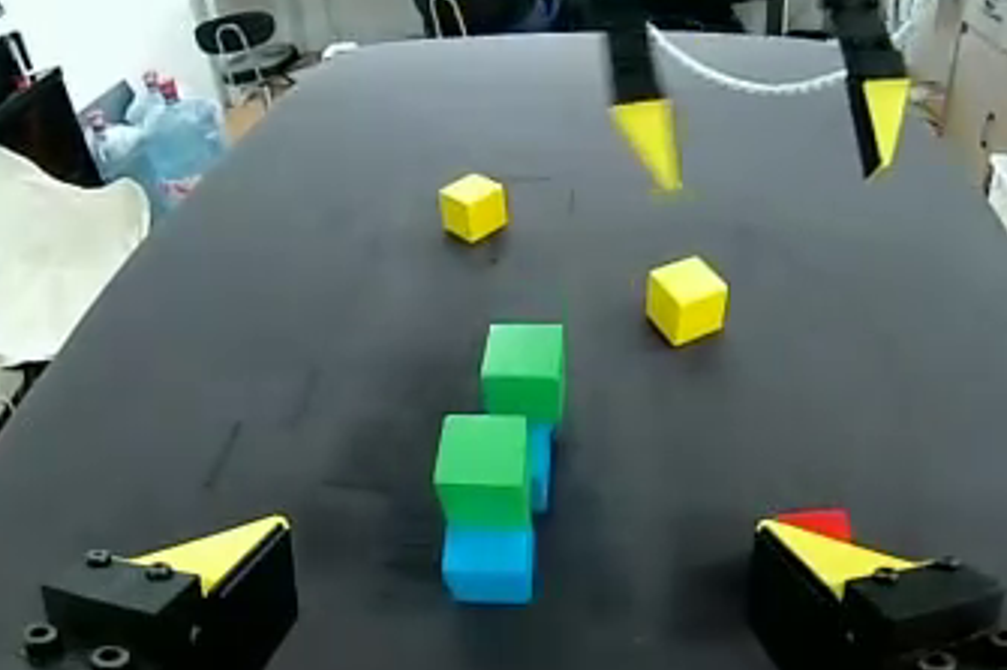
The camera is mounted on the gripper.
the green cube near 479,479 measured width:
1.3 inches.
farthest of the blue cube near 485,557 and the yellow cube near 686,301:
The yellow cube.
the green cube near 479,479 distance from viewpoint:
8.1 inches.
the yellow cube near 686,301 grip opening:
1.6 inches.
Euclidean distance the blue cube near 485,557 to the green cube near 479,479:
1.2 inches.
